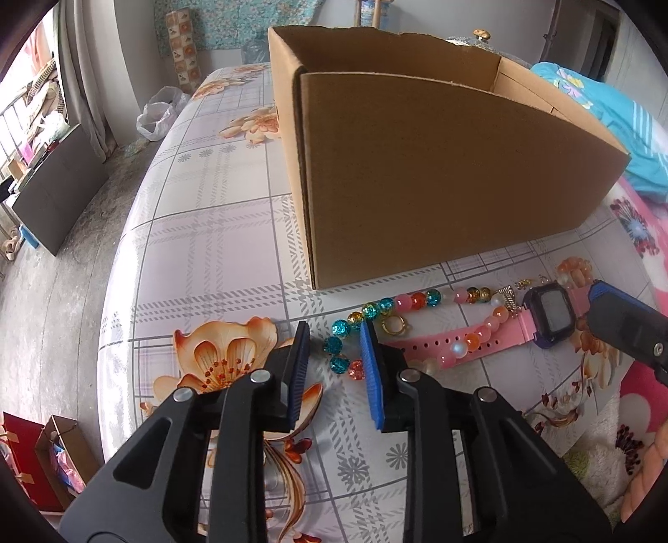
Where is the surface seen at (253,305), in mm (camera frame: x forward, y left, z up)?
(139, 46, -23)

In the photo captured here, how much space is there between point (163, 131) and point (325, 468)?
64.23 inches

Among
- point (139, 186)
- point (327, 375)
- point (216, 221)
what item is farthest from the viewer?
point (139, 186)

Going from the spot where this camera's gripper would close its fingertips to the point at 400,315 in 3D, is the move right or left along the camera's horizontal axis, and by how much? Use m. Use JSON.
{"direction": "right", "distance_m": 0.037}

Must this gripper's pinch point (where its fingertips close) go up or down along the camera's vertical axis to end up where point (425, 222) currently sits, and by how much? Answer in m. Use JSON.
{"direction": "up", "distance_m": 0.054}

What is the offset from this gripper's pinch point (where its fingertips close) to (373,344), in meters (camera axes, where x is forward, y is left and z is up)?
(-0.031, -0.016, 0.003)

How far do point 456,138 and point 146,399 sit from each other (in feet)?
0.62

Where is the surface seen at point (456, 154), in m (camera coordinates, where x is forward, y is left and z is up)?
(0.075, -0.041, 0.038)

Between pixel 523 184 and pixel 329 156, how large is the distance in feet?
0.32

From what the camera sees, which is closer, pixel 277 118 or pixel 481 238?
pixel 481 238

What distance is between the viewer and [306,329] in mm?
116

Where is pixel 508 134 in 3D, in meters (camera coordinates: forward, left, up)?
(0.068, -0.062, 0.047)

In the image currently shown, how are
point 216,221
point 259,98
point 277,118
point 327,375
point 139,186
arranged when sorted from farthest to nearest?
point 139,186 > point 259,98 > point 277,118 > point 216,221 > point 327,375

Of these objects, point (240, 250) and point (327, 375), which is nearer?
point (327, 375)

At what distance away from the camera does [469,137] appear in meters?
0.07

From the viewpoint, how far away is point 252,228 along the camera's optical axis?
6.62 inches

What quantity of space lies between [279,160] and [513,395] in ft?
0.83

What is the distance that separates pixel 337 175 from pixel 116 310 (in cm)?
17.0

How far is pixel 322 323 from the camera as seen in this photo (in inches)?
5.36

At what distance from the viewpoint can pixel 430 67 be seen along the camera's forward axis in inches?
8.62

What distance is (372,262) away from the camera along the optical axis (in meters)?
0.13

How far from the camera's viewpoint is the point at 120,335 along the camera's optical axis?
11.8 centimetres

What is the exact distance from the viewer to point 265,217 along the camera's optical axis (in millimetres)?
174

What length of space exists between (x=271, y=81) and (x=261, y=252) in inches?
14.49

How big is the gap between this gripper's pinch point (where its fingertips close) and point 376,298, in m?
0.03

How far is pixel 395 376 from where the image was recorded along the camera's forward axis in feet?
0.27
